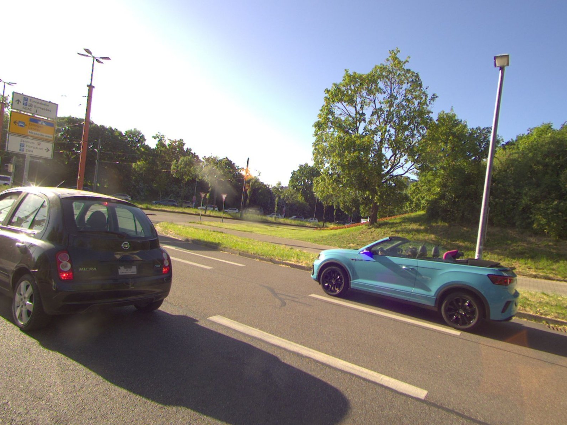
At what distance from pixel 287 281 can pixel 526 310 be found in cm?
499

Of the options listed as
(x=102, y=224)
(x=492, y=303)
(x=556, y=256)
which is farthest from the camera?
(x=556, y=256)

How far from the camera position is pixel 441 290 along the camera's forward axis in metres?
6.38

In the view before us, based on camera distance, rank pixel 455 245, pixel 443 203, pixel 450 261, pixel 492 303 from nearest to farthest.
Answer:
pixel 492 303
pixel 450 261
pixel 455 245
pixel 443 203

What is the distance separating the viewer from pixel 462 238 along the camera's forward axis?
18490 millimetres

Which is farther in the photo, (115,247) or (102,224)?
(102,224)

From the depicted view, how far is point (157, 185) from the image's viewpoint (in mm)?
70615

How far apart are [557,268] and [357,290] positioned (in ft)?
38.7

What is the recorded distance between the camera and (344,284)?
7.52 m

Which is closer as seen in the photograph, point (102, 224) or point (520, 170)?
point (102, 224)

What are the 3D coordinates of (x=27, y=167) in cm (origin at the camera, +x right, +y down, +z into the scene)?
(-4456, -747, 6216)

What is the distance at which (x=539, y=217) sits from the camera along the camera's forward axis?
1725 centimetres

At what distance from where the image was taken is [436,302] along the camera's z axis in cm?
638

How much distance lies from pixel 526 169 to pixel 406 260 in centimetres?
1696

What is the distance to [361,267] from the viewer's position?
7.34 m

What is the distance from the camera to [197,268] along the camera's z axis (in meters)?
9.09

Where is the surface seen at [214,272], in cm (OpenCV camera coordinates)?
(-171, 145, 874)

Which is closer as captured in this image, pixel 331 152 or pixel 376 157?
pixel 376 157

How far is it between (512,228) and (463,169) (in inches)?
170

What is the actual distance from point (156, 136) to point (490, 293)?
78780 millimetres

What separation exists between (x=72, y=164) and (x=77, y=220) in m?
69.9

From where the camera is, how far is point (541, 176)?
18624 millimetres

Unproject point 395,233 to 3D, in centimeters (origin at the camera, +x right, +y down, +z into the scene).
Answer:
(697, 128, 2156)
